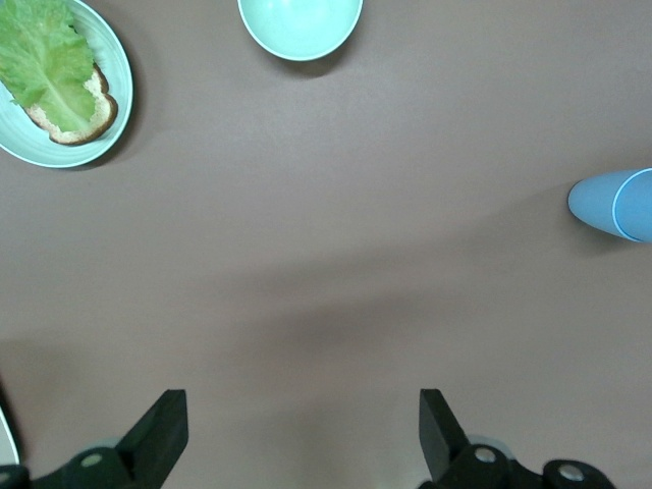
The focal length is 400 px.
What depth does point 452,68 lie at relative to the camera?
0.474 metres

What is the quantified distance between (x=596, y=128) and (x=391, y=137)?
256 mm

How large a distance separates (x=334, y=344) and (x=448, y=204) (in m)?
0.244

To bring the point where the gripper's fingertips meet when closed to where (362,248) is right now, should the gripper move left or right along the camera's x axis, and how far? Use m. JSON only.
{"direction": "right", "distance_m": 0.054}

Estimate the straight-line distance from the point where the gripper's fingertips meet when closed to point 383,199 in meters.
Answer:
0.374

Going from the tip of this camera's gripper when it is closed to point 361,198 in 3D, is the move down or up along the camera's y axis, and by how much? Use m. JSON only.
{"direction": "up", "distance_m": 0.127}

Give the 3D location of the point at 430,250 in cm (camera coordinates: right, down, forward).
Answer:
(13.3, 0.2, 52.1)

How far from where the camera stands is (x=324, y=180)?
50.2 cm

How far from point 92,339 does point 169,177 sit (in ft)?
0.842

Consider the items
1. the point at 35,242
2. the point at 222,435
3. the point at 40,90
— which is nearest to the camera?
the point at 40,90

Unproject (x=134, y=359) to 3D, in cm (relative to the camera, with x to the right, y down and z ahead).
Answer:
(-27.4, 15.6, 55.3)

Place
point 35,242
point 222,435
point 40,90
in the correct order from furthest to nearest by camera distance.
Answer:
point 222,435
point 35,242
point 40,90

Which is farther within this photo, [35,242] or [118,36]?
[35,242]

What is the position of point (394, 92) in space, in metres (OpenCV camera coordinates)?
(0.080, -0.191, 0.480)

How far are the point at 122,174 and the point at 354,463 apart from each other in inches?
20.46

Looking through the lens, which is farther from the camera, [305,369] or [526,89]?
[305,369]

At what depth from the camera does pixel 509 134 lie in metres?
0.490

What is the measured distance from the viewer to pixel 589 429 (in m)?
0.574

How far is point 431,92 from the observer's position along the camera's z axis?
1.576 ft

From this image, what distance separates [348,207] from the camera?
1.670ft

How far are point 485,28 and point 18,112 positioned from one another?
573mm

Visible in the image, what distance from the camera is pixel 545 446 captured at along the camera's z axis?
1.903ft

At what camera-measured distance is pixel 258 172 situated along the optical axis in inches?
19.70

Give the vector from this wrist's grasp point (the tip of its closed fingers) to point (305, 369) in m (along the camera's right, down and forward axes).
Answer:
(-0.024, 0.107, 0.391)

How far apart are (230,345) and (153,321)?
11.1cm

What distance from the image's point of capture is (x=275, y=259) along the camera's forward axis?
52.3 cm

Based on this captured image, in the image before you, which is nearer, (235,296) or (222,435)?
(235,296)
